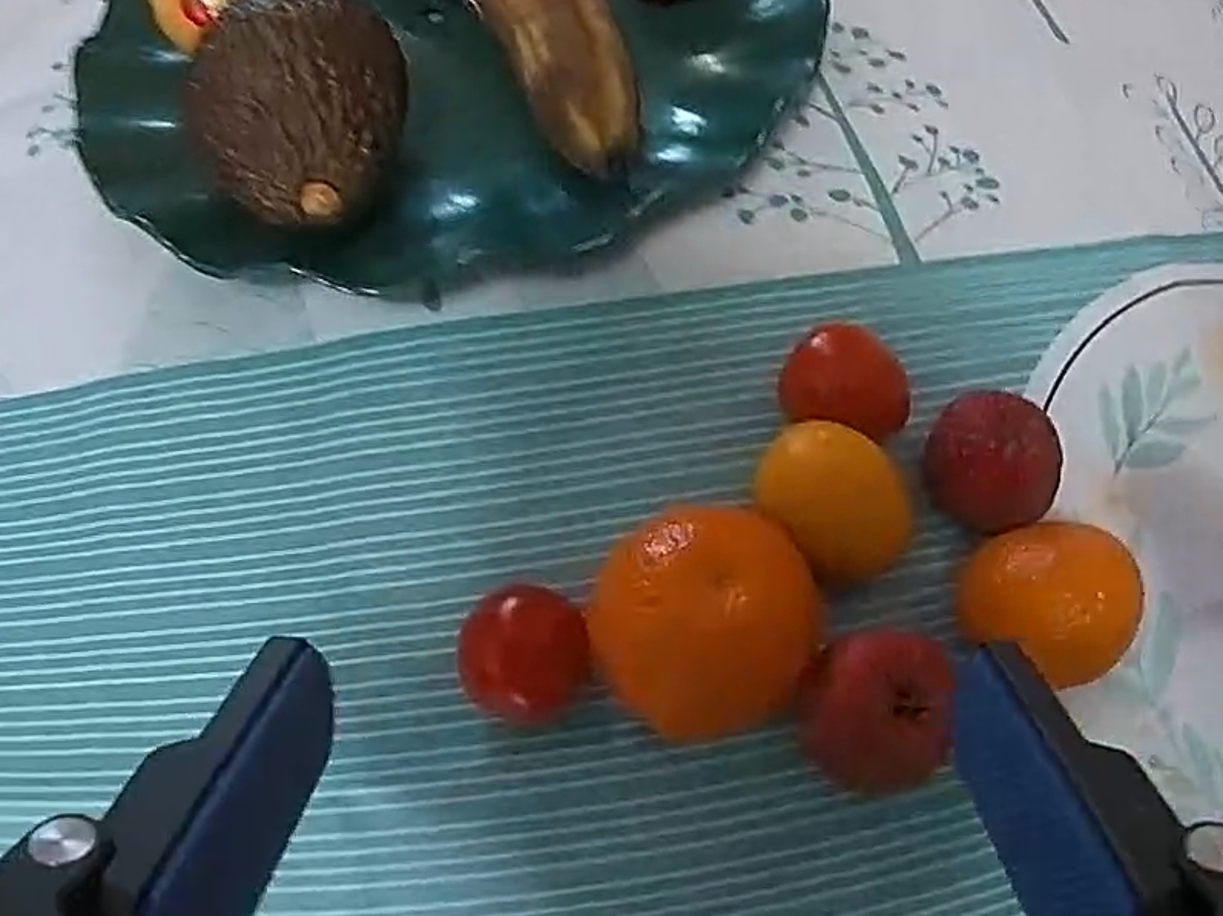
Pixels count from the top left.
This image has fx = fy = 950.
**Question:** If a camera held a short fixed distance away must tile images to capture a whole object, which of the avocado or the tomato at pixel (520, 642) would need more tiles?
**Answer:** the avocado

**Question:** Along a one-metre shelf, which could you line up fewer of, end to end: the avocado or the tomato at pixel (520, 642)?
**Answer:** the avocado

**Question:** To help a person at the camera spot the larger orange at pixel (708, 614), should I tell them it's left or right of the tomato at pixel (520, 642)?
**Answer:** right

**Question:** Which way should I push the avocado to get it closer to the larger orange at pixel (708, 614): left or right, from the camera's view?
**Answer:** right

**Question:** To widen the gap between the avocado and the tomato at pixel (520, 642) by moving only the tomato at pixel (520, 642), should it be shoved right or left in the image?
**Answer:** right

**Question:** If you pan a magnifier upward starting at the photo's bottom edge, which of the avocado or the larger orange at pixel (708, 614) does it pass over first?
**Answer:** the larger orange

